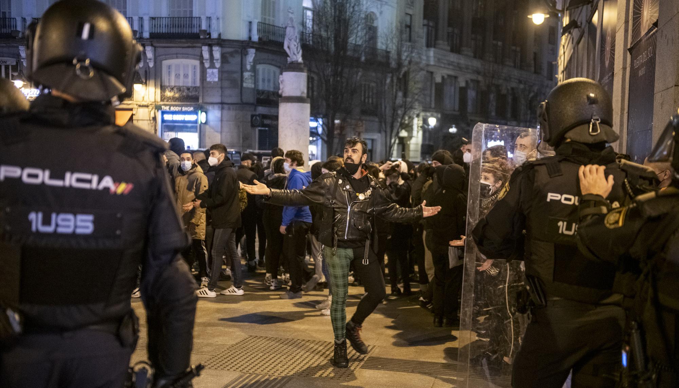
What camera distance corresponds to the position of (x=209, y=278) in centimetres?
989

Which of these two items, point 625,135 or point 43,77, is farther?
point 625,135

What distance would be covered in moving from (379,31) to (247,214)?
3120 centimetres

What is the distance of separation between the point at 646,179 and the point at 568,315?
30.8 inches

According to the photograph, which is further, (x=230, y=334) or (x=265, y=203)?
(x=265, y=203)

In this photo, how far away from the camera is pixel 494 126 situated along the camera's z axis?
17.6 feet

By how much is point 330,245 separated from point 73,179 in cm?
421

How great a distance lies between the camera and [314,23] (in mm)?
35625

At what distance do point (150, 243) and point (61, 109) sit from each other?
53 centimetres

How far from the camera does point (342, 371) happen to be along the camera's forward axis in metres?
6.01

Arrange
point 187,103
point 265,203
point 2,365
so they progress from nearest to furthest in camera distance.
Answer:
point 2,365
point 265,203
point 187,103

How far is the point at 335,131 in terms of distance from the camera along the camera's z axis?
37.7 metres

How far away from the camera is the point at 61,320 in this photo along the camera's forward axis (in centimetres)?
211

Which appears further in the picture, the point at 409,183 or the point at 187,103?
the point at 187,103

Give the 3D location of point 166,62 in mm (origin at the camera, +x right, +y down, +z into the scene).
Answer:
(-8687, -6568, 33781)

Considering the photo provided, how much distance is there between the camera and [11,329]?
2074 millimetres

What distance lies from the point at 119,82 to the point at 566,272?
2157 mm

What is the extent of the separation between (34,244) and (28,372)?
1.30 ft

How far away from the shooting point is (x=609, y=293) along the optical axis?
123 inches

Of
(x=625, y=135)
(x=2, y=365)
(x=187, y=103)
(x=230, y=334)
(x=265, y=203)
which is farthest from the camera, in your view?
(x=187, y=103)

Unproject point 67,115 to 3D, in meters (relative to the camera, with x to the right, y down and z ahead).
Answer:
(-0.89, -0.26, 2.20)

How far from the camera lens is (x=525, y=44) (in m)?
53.3

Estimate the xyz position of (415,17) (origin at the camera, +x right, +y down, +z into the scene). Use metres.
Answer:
(4.97, -11.55, 44.19)
